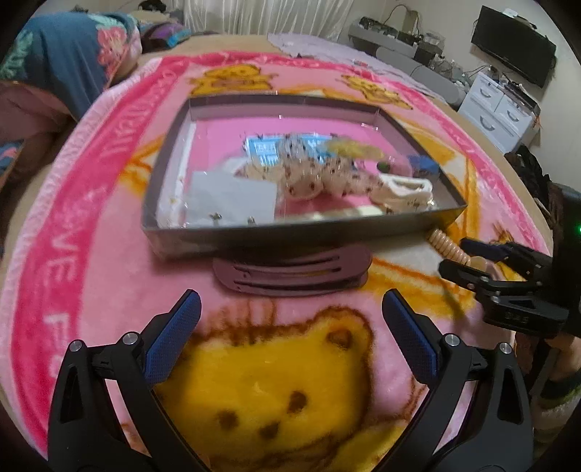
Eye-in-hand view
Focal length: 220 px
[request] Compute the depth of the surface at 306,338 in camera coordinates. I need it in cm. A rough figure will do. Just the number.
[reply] 13
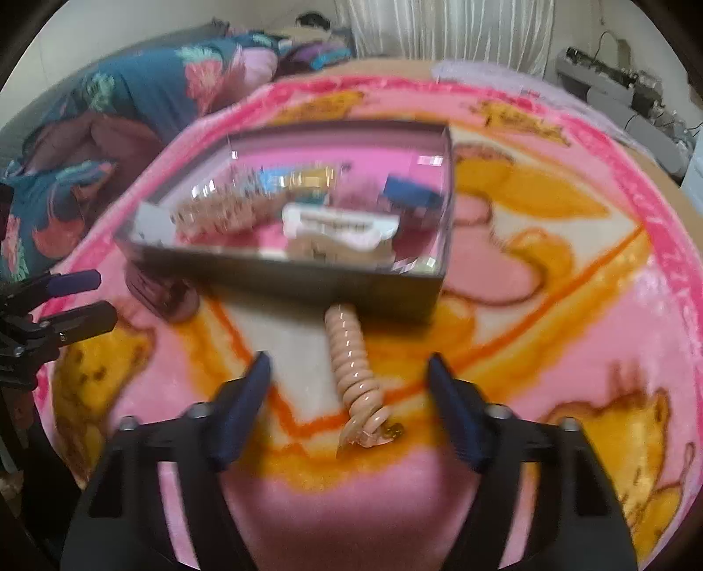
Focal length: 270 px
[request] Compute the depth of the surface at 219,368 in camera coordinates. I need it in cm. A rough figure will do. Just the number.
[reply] 13
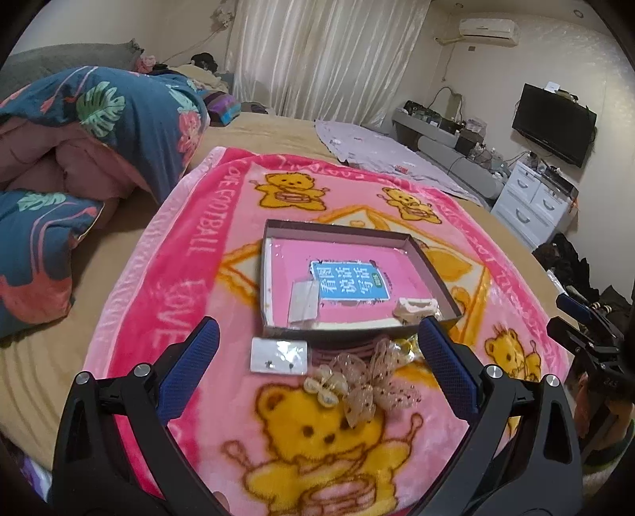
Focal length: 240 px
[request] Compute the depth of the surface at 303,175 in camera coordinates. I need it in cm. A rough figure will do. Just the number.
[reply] 70
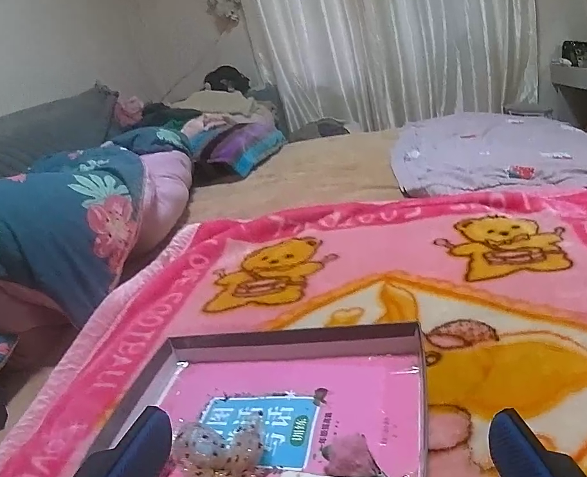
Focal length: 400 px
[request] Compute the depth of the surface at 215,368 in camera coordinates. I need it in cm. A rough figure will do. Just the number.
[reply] 44
